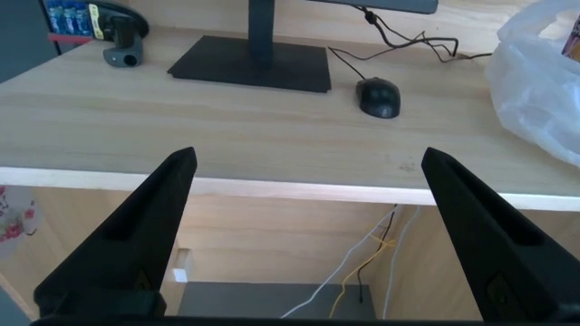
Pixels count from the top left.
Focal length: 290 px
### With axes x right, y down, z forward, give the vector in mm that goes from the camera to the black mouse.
(103, -93, 354)

